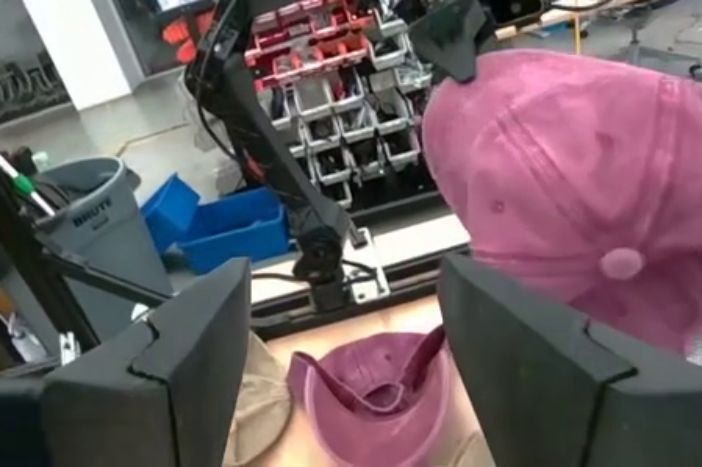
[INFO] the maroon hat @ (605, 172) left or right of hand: right
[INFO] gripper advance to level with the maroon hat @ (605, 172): 14.3 cm
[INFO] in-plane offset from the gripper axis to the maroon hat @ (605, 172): right: 14.6 cm, then down: 2.5 cm
